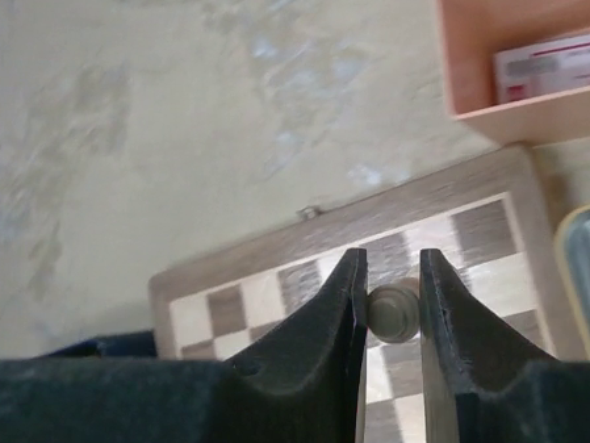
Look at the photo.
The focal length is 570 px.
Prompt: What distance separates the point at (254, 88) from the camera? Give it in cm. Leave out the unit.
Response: 42.7

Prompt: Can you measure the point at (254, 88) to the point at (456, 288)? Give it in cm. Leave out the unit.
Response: 34.2

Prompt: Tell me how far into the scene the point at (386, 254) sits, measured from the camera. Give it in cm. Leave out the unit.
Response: 32.8

